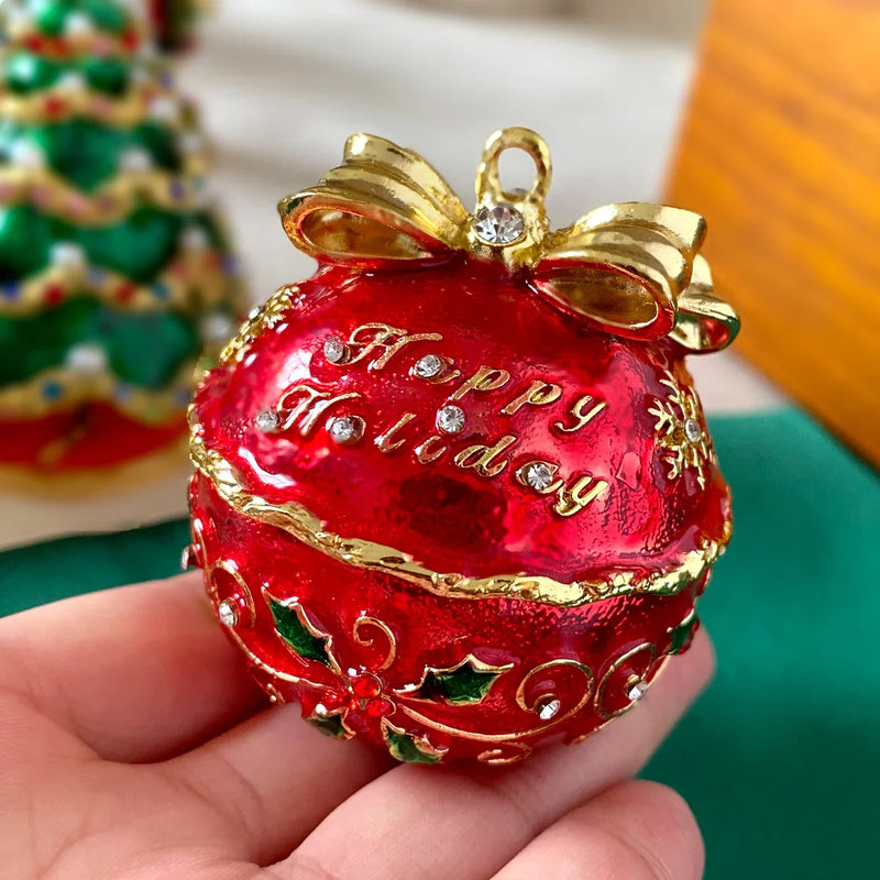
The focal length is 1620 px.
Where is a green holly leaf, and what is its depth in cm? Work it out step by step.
Pixel: (459, 682)
Opposite edges: (408, 693), (509, 667)
Apparent span = √((509 - 408)² + (693 - 667)²) = 104 px
True span ≈ 1.0 cm
Distance from the camera = focal length · true span / apparent span = 1620 · 1.0 / 104 = 15.6 cm
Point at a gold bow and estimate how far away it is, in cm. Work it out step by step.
Pixel: (562, 263)
Opposite edges: (288, 197), (730, 306)
Apparent span = √((730 - 288)² + (306 - 197)²) = 455 px
True span ≈ 4.6 cm
Distance from the camera = focal length · true span / apparent span = 1620 · 4.6 / 455 = 16.4 cm
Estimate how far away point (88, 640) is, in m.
0.189
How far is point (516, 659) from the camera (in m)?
0.159
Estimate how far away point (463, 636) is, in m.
0.158
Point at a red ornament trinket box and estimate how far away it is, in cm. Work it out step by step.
Pixel: (463, 459)
Opposite edges: (410, 758), (520, 129)
Apparent span = √((520 - 410)² + (758 - 129)²) = 639 px
True span ≈ 6.4 cm
Distance from the camera = focal length · true span / apparent span = 1620 · 6.4 / 639 = 16.2 cm
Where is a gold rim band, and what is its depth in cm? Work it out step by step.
Pixel: (427, 576)
Opposite edges: (194, 462), (682, 590)
Apparent span = √((682 - 194)² + (590 - 462)²) = 505 px
True span ≈ 4.9 cm
Distance from the camera = focal length · true span / apparent span = 1620 · 4.9 / 505 = 15.7 cm
